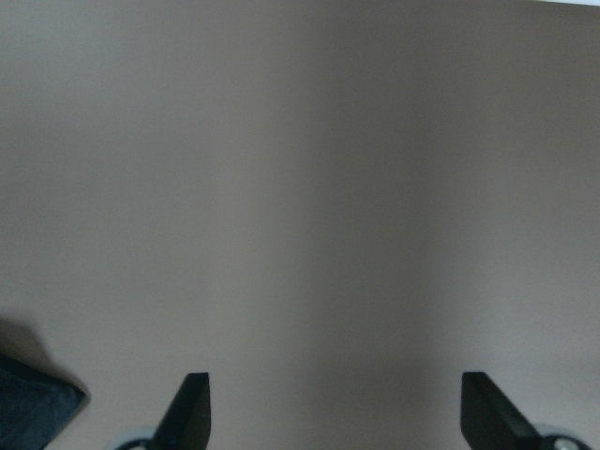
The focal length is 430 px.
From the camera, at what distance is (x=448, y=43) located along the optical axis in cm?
33.9

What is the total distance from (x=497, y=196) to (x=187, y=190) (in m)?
0.23

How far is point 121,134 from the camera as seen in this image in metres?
0.33

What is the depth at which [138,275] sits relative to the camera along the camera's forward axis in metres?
0.33

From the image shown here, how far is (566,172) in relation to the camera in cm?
33.2

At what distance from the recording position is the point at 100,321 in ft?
1.05

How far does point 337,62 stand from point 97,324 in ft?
0.88

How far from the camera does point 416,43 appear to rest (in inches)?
13.30

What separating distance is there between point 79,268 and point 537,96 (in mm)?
380

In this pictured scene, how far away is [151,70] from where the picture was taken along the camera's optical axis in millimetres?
336

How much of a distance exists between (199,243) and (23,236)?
0.450 feet

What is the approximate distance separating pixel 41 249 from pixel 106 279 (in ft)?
0.18

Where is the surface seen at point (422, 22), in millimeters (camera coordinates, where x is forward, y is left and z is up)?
(340, -95, 158)

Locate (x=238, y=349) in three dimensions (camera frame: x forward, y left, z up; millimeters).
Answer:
(307, 44, -89)

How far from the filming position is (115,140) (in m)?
0.33

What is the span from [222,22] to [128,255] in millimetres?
193

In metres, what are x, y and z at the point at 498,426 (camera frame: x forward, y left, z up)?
(0.116, -0.053, -0.055)

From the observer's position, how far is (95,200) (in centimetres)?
33.3
